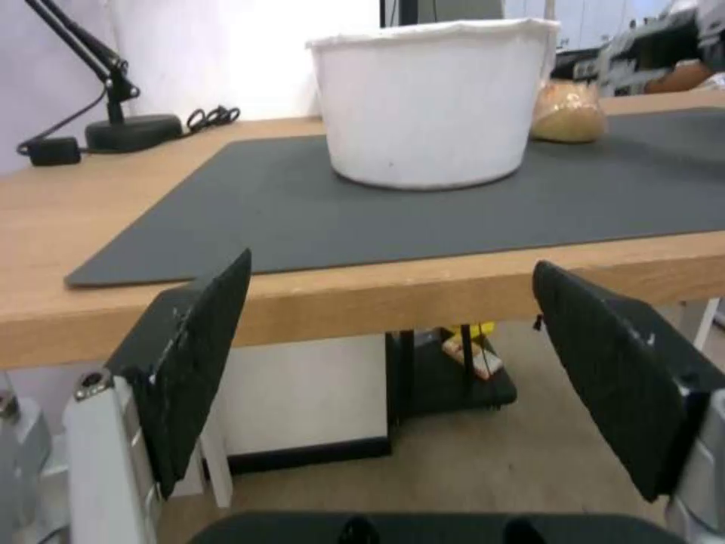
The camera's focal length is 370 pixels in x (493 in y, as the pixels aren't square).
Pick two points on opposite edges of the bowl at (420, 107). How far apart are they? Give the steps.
Real size ~ 19.5 cm
Edge pixels: (321, 117), (538, 96)
Size in the image = sqrt((538 - 321)**2 + (117 - 96)**2) = 218 px
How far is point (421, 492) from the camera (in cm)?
102.5
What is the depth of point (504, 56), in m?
0.273
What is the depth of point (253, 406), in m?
1.045
